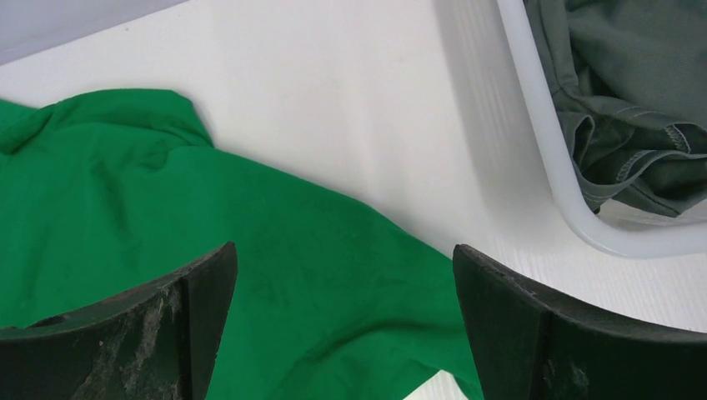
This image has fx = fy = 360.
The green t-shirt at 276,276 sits 12.8 in from the camera.
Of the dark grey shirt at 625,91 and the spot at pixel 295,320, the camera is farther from the spot at pixel 295,320.
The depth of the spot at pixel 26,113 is 16.6 in.
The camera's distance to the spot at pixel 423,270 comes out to 11.8 in.
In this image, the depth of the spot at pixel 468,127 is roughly 12.3 in.
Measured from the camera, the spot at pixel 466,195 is 12.0 in away.
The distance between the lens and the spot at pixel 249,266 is 13.0 in.
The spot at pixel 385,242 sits 12.2 in from the camera.
